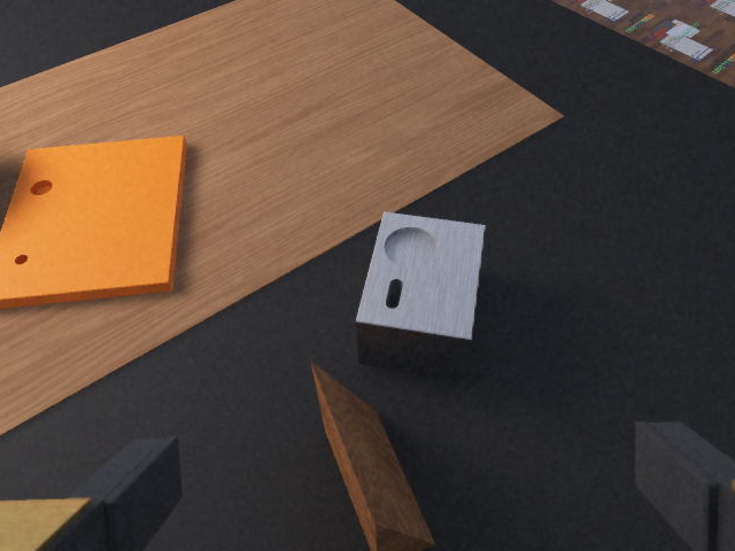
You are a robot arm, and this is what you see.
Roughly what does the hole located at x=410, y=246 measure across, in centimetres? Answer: Approximately 3.1 centimeters
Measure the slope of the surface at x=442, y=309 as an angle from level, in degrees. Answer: Approximately 0 deg
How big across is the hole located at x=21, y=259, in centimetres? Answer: Approximately 0.8 centimeters
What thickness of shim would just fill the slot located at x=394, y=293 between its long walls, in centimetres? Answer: Approximately 0.7 centimeters
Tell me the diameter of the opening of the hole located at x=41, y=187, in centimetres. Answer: Approximately 1.5 centimeters
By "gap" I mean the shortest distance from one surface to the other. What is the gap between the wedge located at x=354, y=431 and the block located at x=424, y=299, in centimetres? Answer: Approximately 2.8 centimeters
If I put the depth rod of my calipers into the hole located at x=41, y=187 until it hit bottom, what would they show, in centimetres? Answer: Approximately 0.6 centimeters
